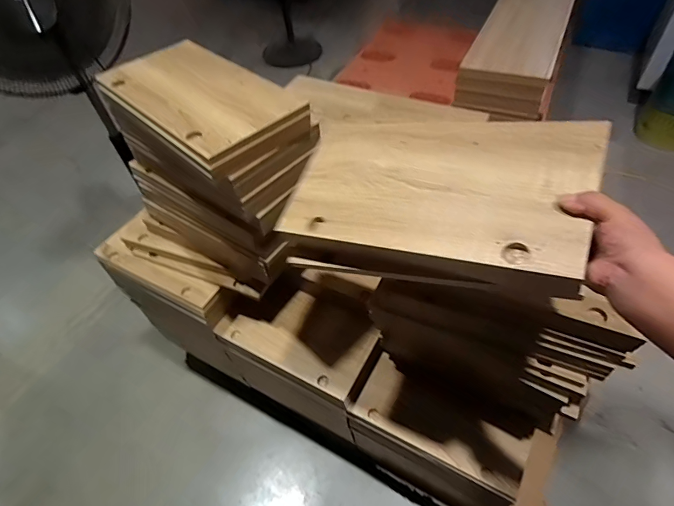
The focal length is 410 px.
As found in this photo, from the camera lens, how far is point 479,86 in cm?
175.0

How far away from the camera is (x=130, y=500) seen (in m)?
1.25

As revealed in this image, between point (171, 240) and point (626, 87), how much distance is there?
2.41 meters

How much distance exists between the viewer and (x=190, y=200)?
80.1 cm

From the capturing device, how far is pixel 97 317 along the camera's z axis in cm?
162.7

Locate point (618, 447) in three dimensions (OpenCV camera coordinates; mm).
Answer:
(826, 570, 1208)

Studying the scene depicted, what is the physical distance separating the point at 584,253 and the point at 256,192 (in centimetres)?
45.9

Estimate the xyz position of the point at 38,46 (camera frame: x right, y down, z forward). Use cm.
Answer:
(-73.6, -51.0, 101.6)

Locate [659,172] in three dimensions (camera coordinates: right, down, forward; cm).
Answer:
(144.6, -35.9, 184.8)

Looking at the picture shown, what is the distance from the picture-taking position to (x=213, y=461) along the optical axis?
1.28 meters

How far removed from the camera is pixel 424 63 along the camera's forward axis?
2.29 m

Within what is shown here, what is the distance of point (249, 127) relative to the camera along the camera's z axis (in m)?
0.62

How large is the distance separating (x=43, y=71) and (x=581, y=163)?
124.9 centimetres

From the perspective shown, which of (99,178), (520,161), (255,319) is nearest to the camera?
(520,161)

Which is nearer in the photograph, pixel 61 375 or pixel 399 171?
pixel 399 171

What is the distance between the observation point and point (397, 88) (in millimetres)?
2347

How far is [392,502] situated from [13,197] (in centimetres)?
213.9

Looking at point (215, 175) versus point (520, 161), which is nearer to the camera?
point (520, 161)

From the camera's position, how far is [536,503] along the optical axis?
1.06m

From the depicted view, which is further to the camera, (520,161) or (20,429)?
(20,429)

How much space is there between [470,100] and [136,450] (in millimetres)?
1854

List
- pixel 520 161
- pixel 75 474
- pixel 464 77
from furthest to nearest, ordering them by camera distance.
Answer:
1. pixel 464 77
2. pixel 75 474
3. pixel 520 161

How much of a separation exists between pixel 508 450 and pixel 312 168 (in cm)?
68.3
